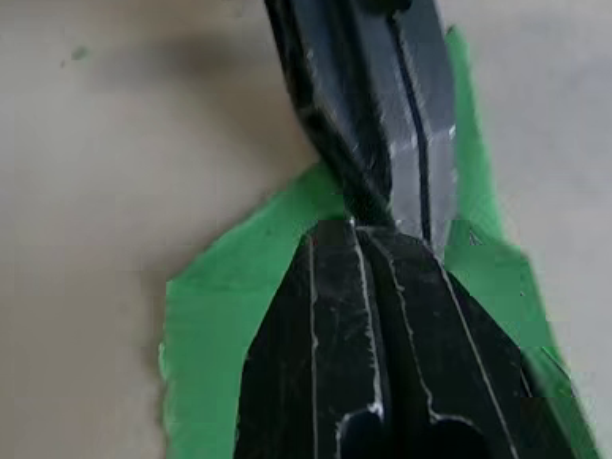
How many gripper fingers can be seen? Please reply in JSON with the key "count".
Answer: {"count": 2}
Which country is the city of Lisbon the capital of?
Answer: Portugal
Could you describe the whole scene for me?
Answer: Two dark, scuffed gripper fingers reach in from the top and bottom of the view and come together near the middle. Behind them is a piece of bright green, paper-like material with uneven edges. It lies over a pale, plain surface.
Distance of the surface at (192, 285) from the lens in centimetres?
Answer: around 12.6 cm
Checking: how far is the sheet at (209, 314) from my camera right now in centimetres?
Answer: around 12.4 cm
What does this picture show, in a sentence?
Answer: It shows a close-up of a gripper's dark, worn fingers over a green, paper-like piece on a pale surface.
